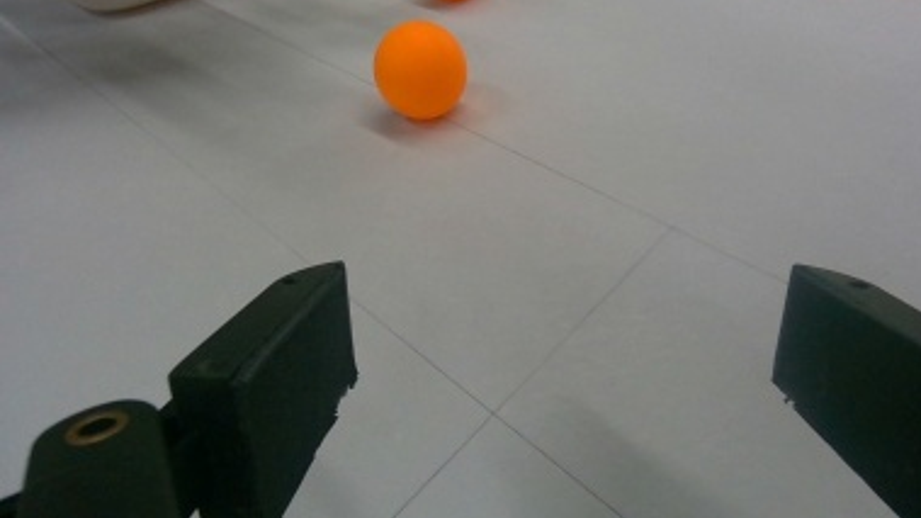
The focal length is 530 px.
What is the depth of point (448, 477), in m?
0.13
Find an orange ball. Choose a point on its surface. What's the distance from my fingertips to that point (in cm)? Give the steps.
Where the fingertips would meet: at (556, 295), depth ≈ 11.2 cm
Orange ball: at (419, 57), depth ≈ 21.2 cm
Forward = object depth − fingertip depth = 21.2 − 11.2 = 10.0 cm
Right of the fingertips ≈ -4.7 cm
Down from the fingertips ≈ -9.0 cm
Total distance = √(forward² + right² + down²) = √(10.0² + (-4.7)² + (-9.0)²) = 14.3 cm
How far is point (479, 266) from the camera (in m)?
0.18
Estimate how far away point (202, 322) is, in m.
0.17
